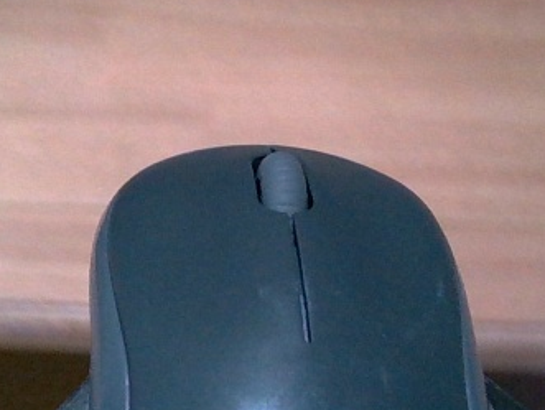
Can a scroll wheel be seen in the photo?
Yes, it can.
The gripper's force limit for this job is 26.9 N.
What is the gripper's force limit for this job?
26.9 N
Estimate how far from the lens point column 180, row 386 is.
Approximately 77 mm.
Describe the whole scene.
A dark grey computer mouse fills the lower middle of the view, with its scroll wheel and the split between its buttons visible. Behind it is a light pinkish-brown surface with a wood-like grain, and darker areas show at the bottom corners.
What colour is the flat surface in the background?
Light pinkish brown
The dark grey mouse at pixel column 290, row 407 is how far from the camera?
Approximately 76 mm.
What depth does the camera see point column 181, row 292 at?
Approximately 86 mm.
